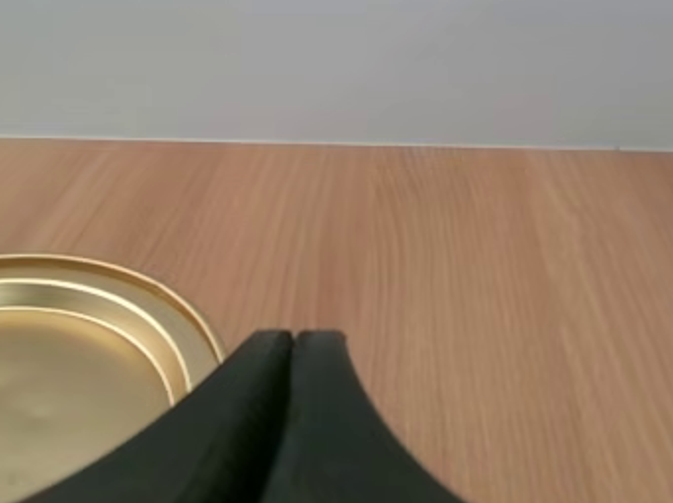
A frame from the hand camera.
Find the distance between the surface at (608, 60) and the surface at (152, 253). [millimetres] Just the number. 289
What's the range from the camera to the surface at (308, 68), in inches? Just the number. 18.7
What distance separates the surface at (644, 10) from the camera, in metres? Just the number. 0.430
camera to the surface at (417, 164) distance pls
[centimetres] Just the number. 47.6
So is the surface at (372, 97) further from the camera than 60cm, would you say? No
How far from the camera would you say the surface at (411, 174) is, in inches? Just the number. 18.4
